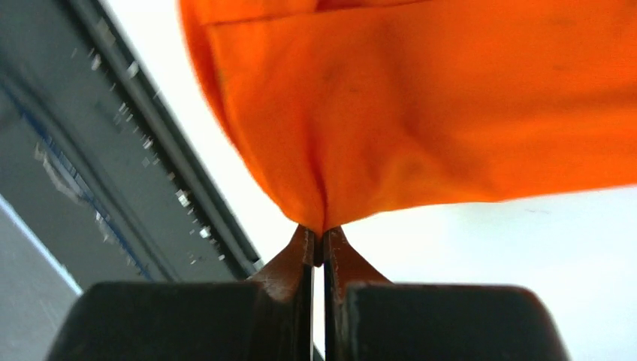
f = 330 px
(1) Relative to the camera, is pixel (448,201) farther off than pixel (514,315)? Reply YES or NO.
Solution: YES
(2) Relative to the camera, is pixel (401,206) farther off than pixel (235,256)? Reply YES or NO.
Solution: NO
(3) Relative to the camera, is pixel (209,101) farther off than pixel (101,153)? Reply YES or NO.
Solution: NO
